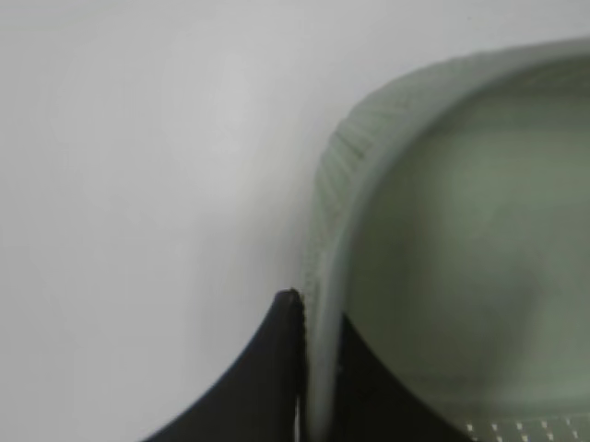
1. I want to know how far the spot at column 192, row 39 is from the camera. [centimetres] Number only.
22.9
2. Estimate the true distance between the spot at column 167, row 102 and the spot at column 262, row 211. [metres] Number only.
0.074
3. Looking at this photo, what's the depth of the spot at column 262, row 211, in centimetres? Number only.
23.8
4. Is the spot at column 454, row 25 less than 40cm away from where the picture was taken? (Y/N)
Y.
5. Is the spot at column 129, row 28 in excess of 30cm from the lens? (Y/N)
N.
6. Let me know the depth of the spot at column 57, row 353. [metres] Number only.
0.256
